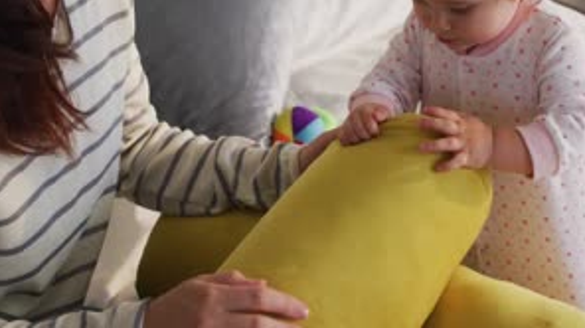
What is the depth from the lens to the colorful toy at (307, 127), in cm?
159.3
